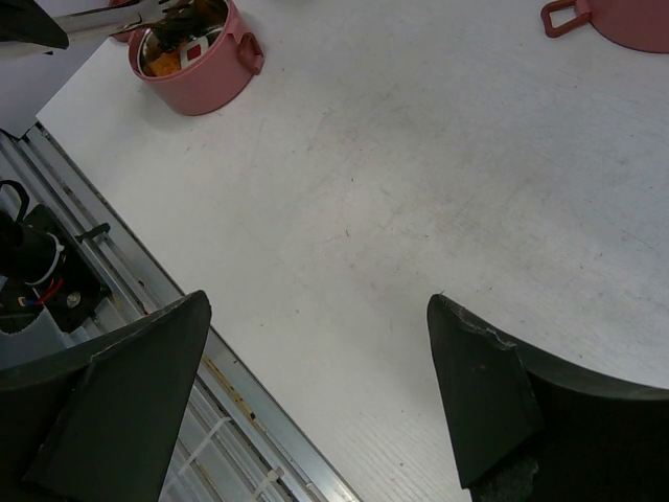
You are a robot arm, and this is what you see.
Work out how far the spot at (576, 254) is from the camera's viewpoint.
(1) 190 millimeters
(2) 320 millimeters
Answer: 2
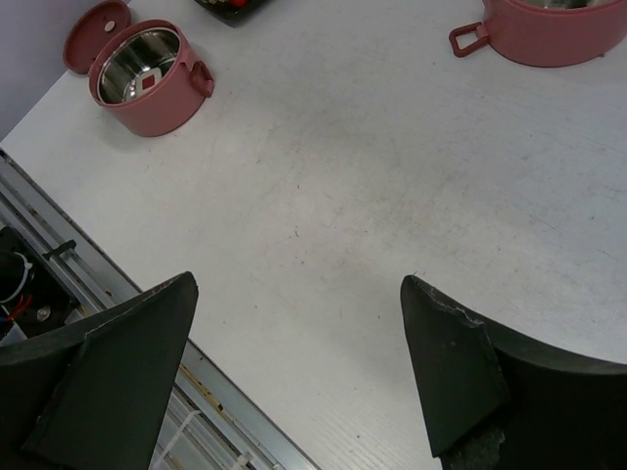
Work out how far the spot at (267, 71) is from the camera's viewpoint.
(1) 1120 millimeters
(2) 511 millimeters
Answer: 2
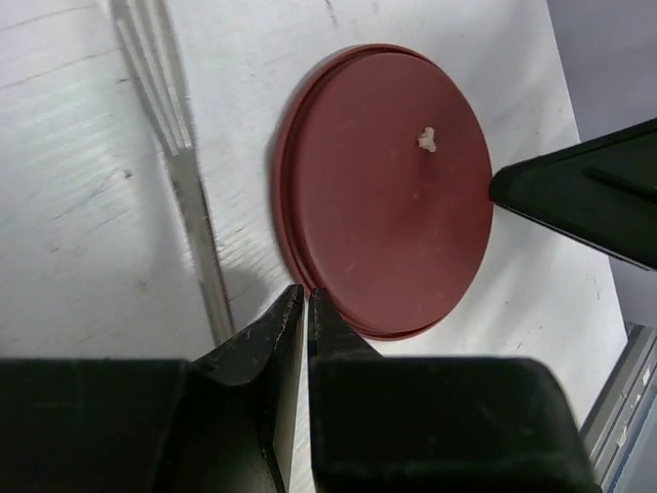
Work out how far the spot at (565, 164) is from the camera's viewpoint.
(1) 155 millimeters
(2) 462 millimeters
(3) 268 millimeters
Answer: 1
